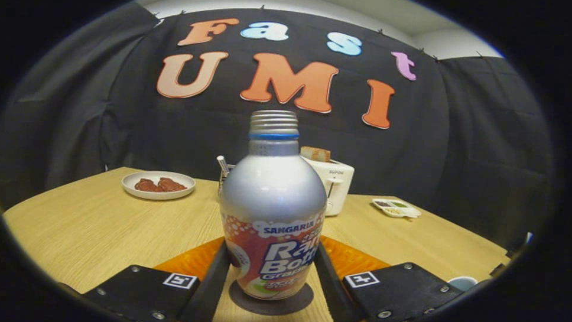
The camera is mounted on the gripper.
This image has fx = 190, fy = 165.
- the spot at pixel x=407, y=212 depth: 53.3 cm
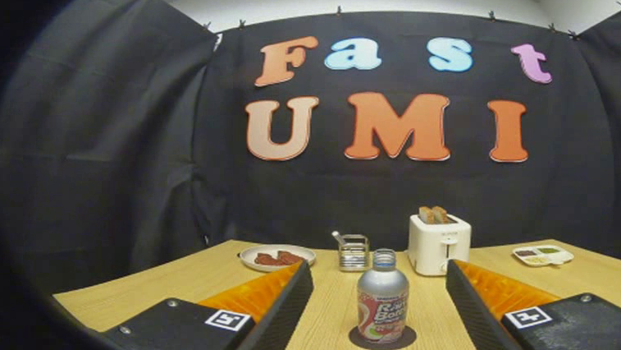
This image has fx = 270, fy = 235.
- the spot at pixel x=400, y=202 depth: 88.4 cm
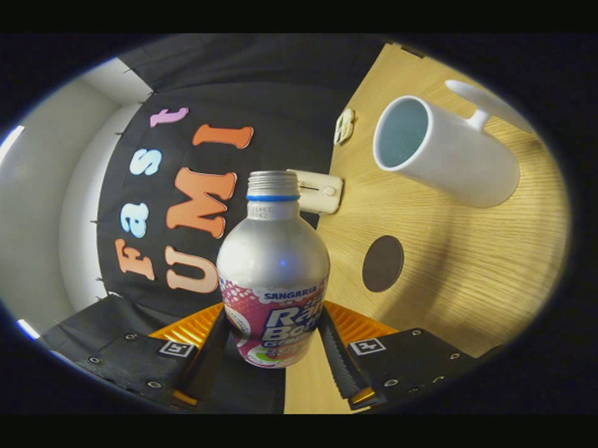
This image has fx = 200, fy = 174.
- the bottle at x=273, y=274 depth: 9.0 cm
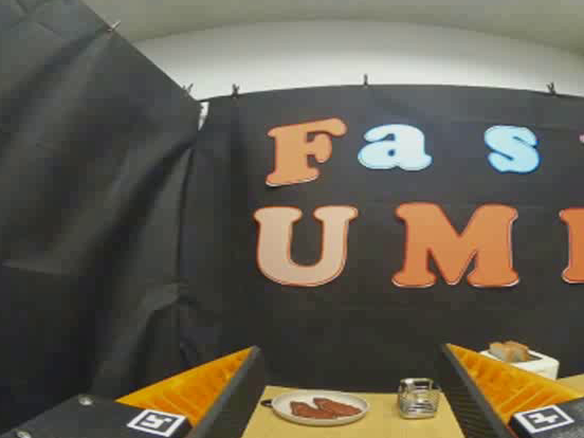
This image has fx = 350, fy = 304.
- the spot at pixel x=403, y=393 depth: 62.4 cm
